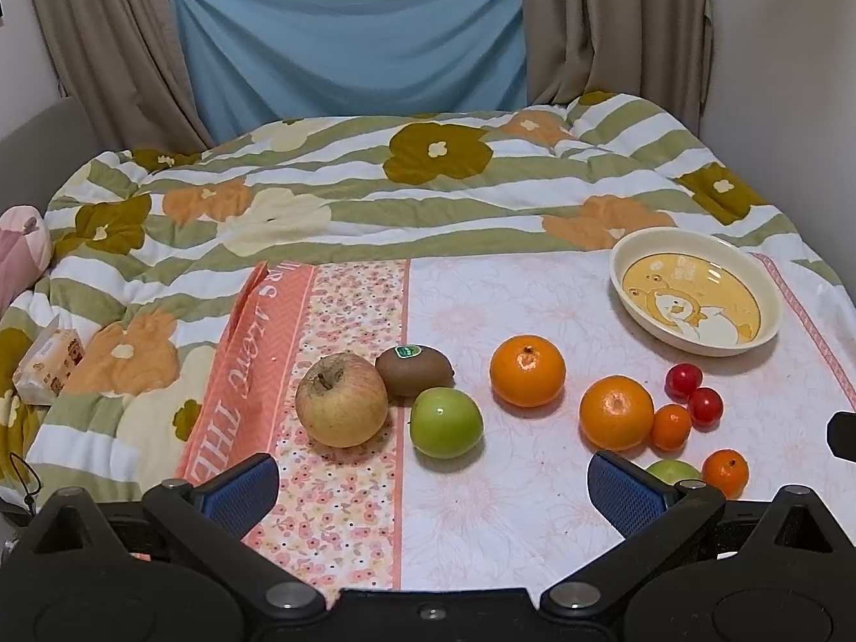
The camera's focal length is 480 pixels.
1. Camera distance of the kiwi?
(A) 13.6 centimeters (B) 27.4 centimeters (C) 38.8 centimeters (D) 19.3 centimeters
C
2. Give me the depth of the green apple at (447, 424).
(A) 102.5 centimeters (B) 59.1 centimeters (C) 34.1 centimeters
C
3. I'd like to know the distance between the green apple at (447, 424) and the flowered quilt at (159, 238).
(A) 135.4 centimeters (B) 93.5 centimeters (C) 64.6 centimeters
B
